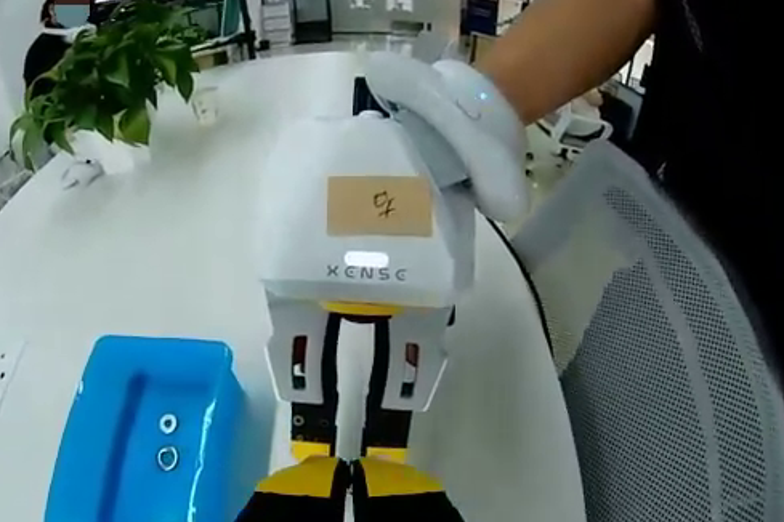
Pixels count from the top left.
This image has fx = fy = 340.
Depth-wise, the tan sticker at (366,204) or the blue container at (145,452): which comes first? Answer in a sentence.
Comparing the tan sticker at (366,204) and the blue container at (145,452), the smaller distance from the camera belongs to the tan sticker.
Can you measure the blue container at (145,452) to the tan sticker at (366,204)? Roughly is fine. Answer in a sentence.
Measured in 3D, the distance from the blue container at (145,452) to the tan sticker at (366,204) is 10 inches.
